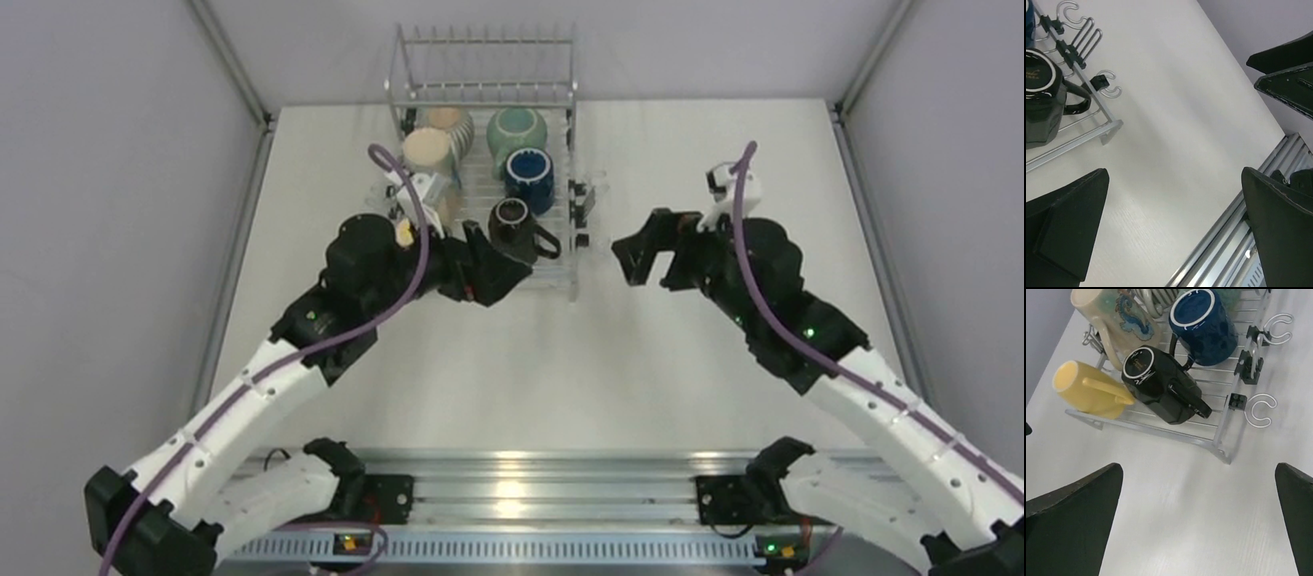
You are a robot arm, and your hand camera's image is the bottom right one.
Measured only along the gripper's pointing direction, how far away from the fingertips is the tall cream mug located at <1112, 321>, in cm? Tell me briefly. Answer: Something like 32.1 cm.
How far should the end effector advance along its axis to be level with the yellow mug located at <1092, 390>, in cm? Tell me briefly. Answer: Something like 23.2 cm.
How far in front of the tool tip does the dark blue cup located at <1201, 328> sit along the approach axis, ignoring sideways offset, in cm? Tell me briefly. Answer: 26.1 cm ahead.
Which way should I jog the tool to line it up with the tall cream mug located at <1112, 321>, left or right? Tell me briefly. Answer: Left, no doubt.
